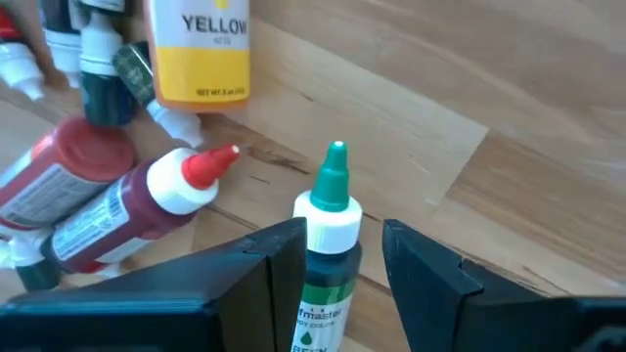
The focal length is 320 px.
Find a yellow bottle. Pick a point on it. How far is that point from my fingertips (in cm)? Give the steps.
Where the fingertips would meet: pixel (350, 230), depth: about 10.9 cm
Yellow bottle: pixel (201, 49), depth: about 10.4 cm
Ahead = object depth - fingertip depth = 10.4 - 10.9 = -0.5 cm
Right of the fingertips: about -5.0 cm
Down from the fingertips: about -6.0 cm
Total distance = sqrt(ahead^2 + right^2 + down^2) = sqrt((-0.5)^2 + (-5.0)^2 + (-6.0)^2) = 7.8 cm
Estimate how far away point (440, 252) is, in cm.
7.8
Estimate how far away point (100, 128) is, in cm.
15.3
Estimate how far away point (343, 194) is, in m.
0.12
